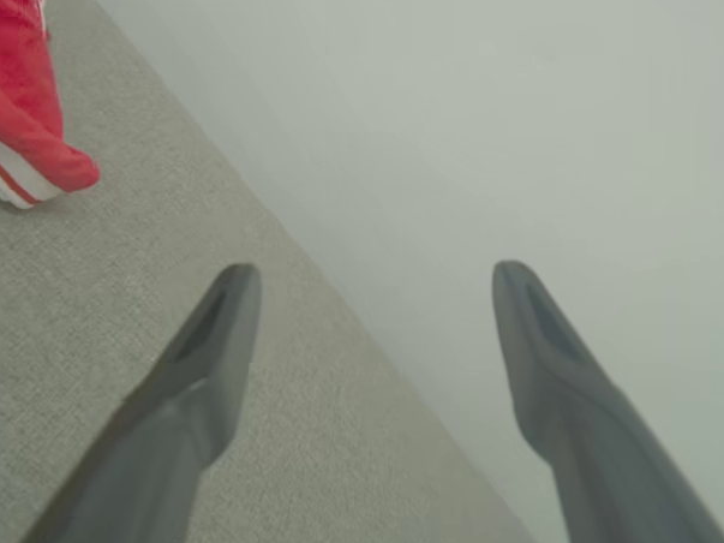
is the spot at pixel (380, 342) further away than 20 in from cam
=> yep
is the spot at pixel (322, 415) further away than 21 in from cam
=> nope
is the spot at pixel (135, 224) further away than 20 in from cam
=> nope
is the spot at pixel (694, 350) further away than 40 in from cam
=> nope
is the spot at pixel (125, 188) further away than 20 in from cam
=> nope
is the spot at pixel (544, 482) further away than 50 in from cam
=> nope
